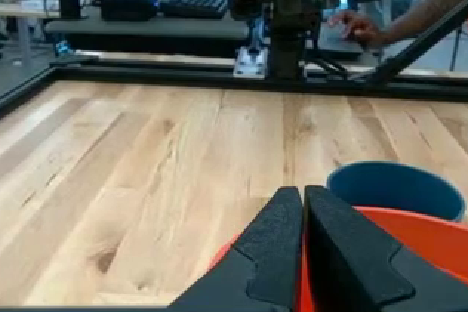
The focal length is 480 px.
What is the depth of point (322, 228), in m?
0.083
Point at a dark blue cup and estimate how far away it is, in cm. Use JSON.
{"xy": [382, 185], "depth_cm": 31.5}
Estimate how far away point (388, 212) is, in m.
0.228
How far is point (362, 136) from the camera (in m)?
0.610
